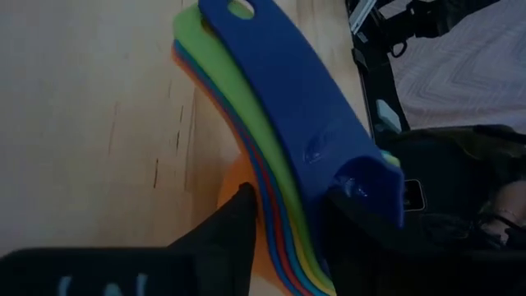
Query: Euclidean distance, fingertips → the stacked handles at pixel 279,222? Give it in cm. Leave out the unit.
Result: 1.8
